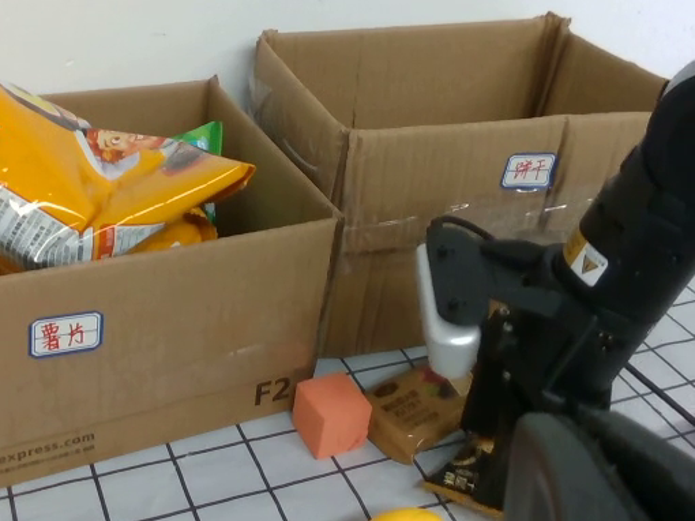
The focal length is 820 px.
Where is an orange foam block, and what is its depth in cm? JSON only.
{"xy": [330, 411], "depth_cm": 51.3}
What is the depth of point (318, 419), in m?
0.51
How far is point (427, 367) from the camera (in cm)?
58.4
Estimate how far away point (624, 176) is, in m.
0.38
